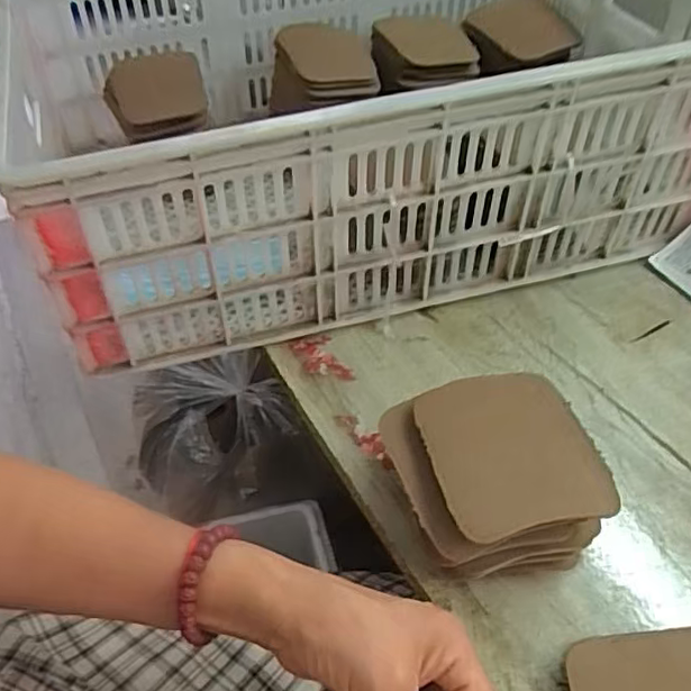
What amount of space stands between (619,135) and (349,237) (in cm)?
22.4

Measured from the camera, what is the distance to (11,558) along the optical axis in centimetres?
29.2

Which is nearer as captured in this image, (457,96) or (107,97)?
(457,96)

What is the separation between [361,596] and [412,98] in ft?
1.10

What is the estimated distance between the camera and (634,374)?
0.55 meters

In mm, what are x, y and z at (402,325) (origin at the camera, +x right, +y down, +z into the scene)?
(49, -15, 595)

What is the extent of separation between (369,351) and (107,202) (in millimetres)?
239

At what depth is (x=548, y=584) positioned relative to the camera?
0.41 metres

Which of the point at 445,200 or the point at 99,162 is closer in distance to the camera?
the point at 99,162

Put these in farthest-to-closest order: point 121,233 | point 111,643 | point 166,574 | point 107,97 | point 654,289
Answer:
1. point 107,97
2. point 654,289
3. point 121,233
4. point 111,643
5. point 166,574

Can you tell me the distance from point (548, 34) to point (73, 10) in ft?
1.76

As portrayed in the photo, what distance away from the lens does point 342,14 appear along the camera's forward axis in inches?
33.69

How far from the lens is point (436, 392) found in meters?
0.44

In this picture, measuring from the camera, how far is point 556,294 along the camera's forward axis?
62.3 centimetres

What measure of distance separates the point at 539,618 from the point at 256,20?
2.376ft

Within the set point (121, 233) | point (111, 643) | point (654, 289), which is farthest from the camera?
point (654, 289)

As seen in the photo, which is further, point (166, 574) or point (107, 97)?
point (107, 97)

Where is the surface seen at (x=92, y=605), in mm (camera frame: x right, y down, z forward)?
(-126, 129, 306)

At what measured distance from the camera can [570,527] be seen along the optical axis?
0.38 m

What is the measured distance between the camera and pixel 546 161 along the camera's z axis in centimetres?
55.0

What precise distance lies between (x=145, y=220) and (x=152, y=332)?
12.5cm

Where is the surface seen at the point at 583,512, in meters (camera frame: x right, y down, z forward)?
(0.131, 0.094, 0.362)

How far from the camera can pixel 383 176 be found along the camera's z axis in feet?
1.68
